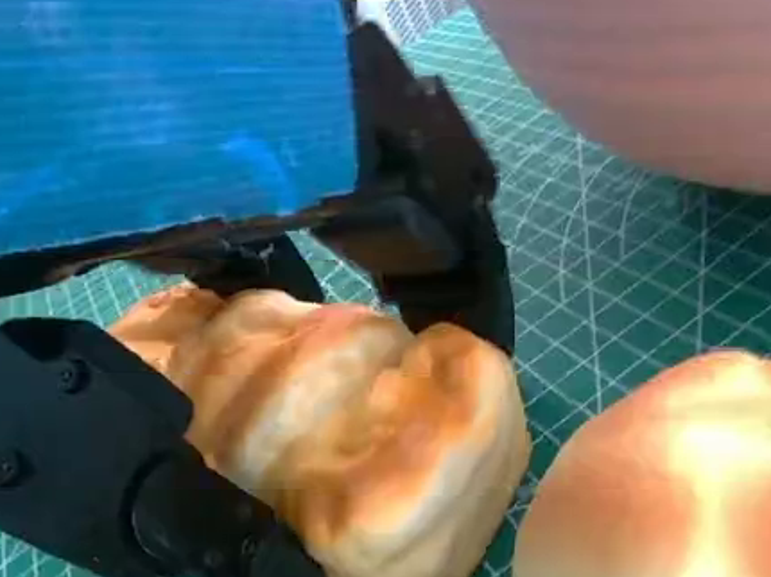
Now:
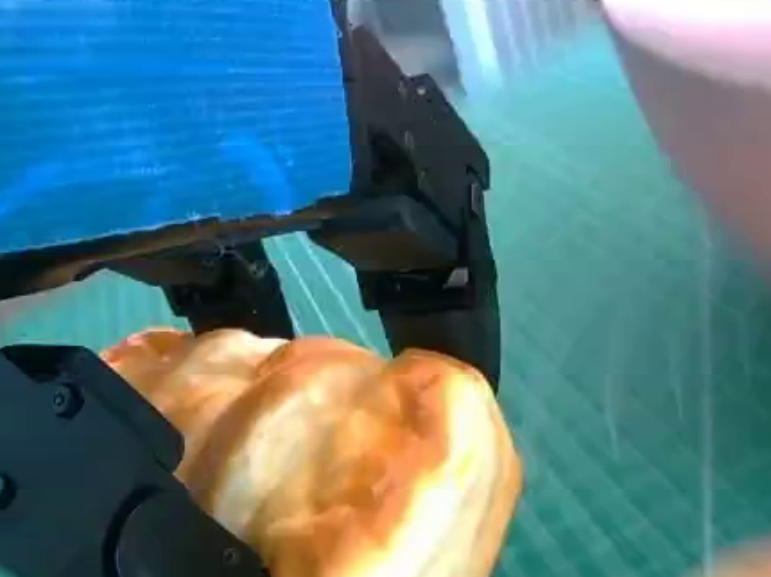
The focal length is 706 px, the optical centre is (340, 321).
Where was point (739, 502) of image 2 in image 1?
[634, 358]
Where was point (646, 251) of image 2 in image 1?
[534, 171]
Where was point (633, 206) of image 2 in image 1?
[520, 137]
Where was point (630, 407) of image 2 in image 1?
[530, 301]
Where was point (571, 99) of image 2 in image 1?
[457, 61]
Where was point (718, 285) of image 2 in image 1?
[600, 186]
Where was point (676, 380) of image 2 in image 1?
[570, 270]
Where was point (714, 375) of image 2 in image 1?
[603, 259]
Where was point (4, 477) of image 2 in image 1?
on the gripper
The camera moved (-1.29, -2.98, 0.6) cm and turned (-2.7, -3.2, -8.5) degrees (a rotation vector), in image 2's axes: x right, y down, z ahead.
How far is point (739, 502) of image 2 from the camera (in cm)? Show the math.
Match in image 1: (634, 358)
Lens distortion: small
Without the rotation = (634, 358) rotated by (2.7, 3.2, 8.5) degrees = (674, 372)
Disparity in y = 372 − 502 = -130 px
Pixels from centre = 372 − 321 = 51 px
Depth = (focal length × move down − pixels from centre × move ahead) ÷ disparity = (706 × (-2.98) − 51 × 0.6) ÷ (-130) = (-2103.88 − 30.6) ÷ (-130) = -2134.48 ÷ (-130) = 16.4 cm
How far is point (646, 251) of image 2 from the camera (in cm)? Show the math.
Match in image 1: (534, 171)
Lens distortion: small
Without the rotation = (534, 171) rotated by (2.7, 3.2, 8.5) degrees = (603, 167)
Disparity in y = 167 − 251 = -84 px
Pixels from centre = 167 − 321 = -154 px
Depth = (focal length × move down − pixels from centre × move ahead) ÷ disparity = (706 × (-2.98) − (-154) × 0.6) ÷ (-84) = (-2103.88 − (-92.4)) ÷ (-84) = -2011.48 ÷ (-84) = 23.9 cm
